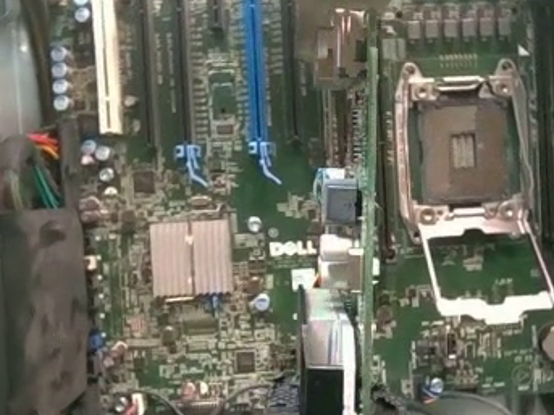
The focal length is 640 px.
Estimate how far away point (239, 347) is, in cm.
36.6
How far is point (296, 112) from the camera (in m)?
0.358
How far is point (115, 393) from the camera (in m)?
0.365
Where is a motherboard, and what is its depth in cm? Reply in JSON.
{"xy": [222, 163], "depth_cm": 36.1}
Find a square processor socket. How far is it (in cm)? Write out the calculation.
Location: (462, 131)
Opposite edges: (462, 98), (466, 203)
Span in pixels = sqrt((466 - 462)^2 + (203 - 98)^2) = 105 px
Physical span: about 6.0 cm
Depth = focal length * physical span / span in pixels = 640 * 6.0 / 105 = 36.6 cm
